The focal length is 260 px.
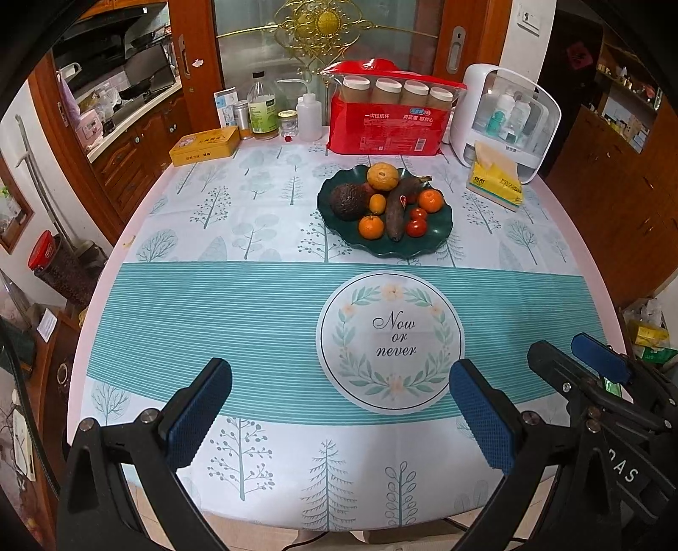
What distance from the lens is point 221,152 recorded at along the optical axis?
0.547 metres

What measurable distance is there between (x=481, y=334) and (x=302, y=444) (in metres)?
0.283

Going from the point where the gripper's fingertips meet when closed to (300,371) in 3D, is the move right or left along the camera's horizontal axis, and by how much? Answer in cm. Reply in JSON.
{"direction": "left", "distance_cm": 4.4}

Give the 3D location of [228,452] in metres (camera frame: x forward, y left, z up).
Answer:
(0.243, 0.128, -0.195)

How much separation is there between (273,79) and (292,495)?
802 mm

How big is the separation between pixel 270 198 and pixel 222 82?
0.466 m

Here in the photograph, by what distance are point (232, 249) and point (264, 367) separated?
20.4cm

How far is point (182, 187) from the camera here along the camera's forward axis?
49.7 cm

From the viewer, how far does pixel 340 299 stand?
35.9 cm

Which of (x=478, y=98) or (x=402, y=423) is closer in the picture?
(x=402, y=423)

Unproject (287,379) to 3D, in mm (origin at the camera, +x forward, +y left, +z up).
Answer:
(298, 60, -111)

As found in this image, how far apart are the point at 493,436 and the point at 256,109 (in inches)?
28.42

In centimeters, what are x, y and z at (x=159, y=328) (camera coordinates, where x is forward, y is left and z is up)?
(32.0, 26.4, -6.1)

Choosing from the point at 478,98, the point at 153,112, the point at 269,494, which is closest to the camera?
the point at 269,494

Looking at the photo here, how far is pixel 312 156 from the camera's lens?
554 mm

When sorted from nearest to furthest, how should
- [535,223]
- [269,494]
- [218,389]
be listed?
[218,389] < [269,494] < [535,223]

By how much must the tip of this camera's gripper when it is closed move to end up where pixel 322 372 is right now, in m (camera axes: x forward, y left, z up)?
(0.174, 0.018, -0.069)

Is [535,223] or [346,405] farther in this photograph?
[535,223]

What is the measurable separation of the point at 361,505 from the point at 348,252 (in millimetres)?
352

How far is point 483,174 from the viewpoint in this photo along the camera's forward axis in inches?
18.67

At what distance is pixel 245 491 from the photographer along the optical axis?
0.219 metres

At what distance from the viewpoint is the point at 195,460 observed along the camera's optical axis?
0.232 metres

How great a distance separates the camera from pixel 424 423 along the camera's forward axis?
0.272 m

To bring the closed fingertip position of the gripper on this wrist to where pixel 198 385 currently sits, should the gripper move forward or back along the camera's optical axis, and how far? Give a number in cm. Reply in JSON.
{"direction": "back", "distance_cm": 4.6}

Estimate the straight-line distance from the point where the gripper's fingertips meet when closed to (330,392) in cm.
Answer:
18.5

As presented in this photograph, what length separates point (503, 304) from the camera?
0.360 m

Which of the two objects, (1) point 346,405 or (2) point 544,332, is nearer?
(1) point 346,405
